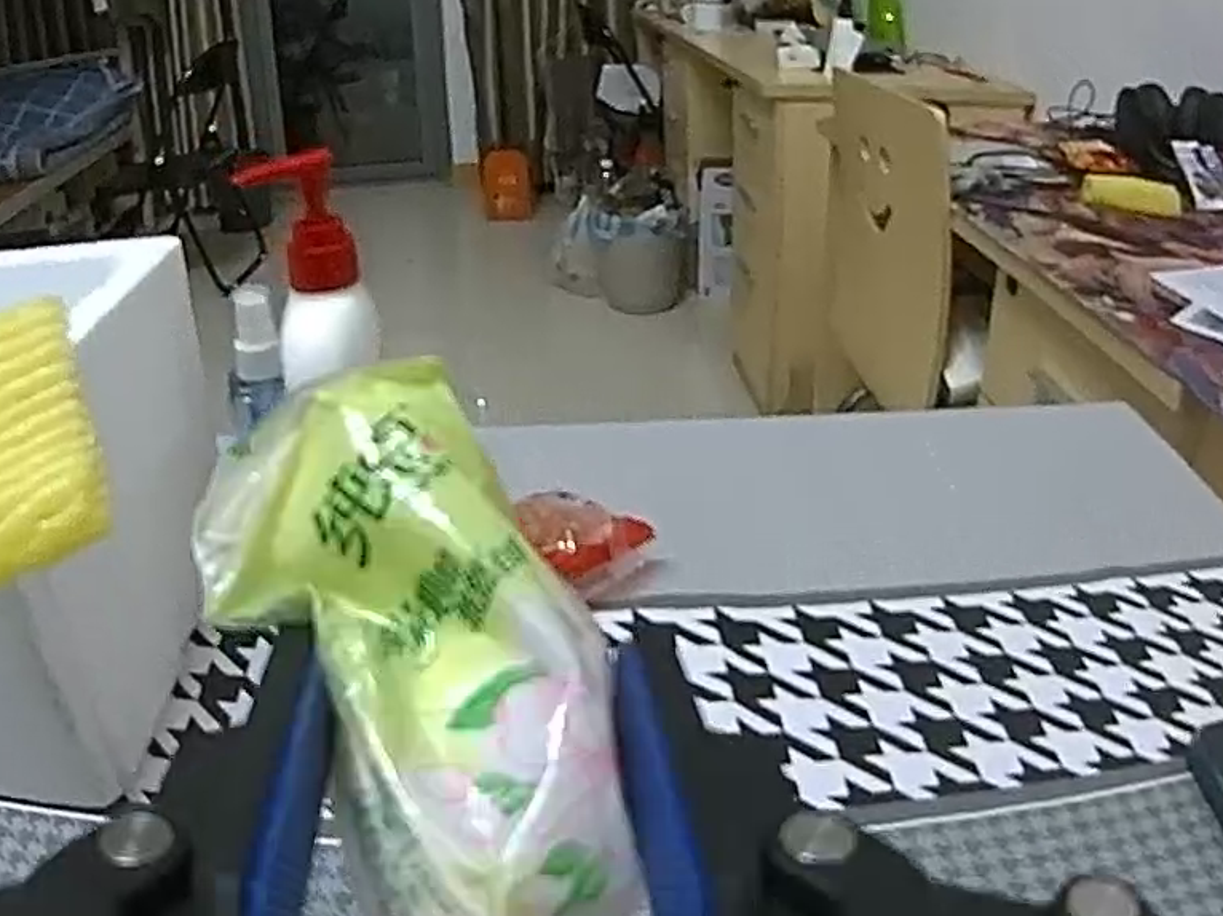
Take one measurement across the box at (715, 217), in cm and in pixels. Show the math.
Physical size: about 36.2 cm
Edge pixels: (715, 166), (715, 297)
Apparent size = 297 - 166 = 131 px
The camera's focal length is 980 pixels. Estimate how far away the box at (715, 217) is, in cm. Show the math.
Depth = focal length * physical size / apparent size = 980 * 36.2 / 131 = 270.8 cm
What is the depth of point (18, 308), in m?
0.183
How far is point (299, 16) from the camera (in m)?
3.776
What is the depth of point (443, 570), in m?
0.111
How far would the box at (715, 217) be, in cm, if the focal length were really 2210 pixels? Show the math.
Depth = focal length * physical size / apparent size = 2210 * 36.2 / 131 = 610.7 cm
